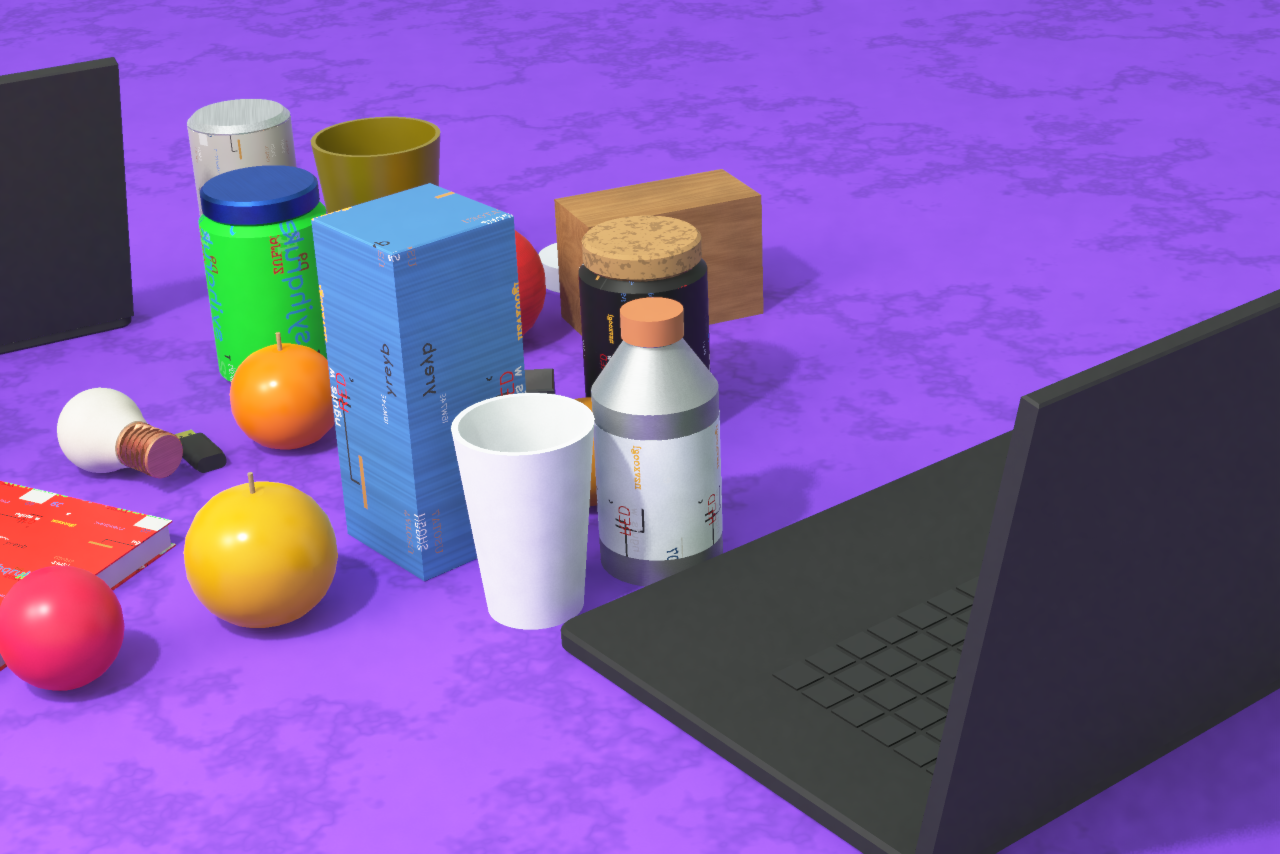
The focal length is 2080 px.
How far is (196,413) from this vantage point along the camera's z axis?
1.22 m

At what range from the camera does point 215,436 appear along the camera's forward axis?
1.19 m

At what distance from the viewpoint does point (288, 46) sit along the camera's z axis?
1.94 meters

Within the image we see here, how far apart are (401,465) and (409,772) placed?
0.18 metres

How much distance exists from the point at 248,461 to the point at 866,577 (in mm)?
370

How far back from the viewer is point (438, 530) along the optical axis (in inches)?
40.33

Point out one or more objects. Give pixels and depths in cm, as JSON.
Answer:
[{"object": "USB stick", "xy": [201, 451], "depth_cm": 115.0}, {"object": "ball", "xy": [60, 628], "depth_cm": 92.1}]

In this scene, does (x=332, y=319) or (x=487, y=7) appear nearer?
(x=332, y=319)

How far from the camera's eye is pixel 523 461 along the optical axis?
0.94 meters

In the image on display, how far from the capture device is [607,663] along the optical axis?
936 mm

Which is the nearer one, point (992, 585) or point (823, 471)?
point (992, 585)

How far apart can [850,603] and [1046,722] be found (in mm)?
196

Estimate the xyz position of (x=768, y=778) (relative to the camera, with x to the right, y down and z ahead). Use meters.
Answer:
(0.053, 0.145, 0.857)

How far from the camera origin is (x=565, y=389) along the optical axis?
1.23m

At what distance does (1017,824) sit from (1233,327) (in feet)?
0.73

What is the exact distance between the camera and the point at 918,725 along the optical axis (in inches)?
34.54

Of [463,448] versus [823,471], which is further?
[823,471]

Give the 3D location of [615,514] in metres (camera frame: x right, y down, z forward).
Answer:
(-0.012, 0.042, 1.008)
